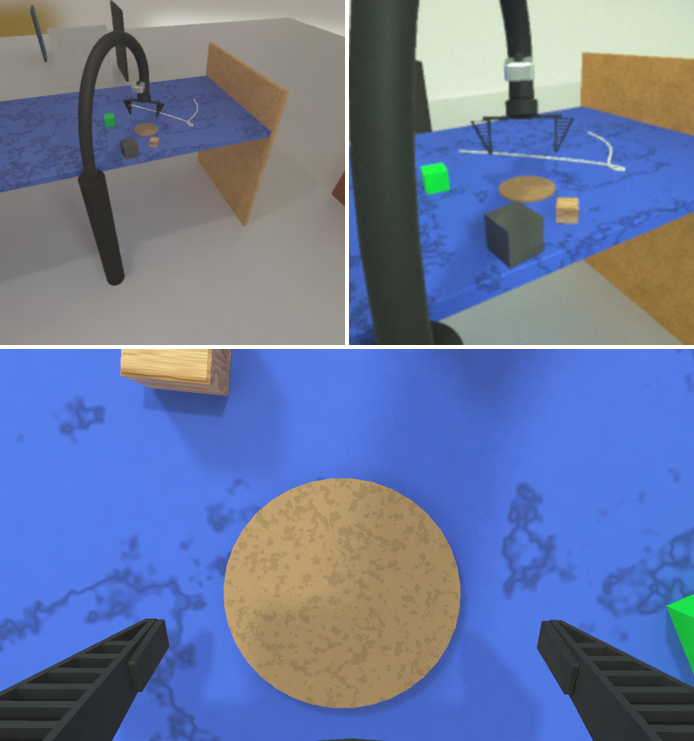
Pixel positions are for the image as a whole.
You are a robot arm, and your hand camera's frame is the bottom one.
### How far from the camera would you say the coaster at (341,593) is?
It's about 8.0 inches away.

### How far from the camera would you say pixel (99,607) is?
It's about 8.3 inches away.

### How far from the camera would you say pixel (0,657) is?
It's about 8.5 inches away.

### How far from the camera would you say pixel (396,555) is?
It's about 7.9 inches away.

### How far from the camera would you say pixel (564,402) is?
It's about 7.7 inches away.

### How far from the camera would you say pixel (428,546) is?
It's about 7.9 inches away.

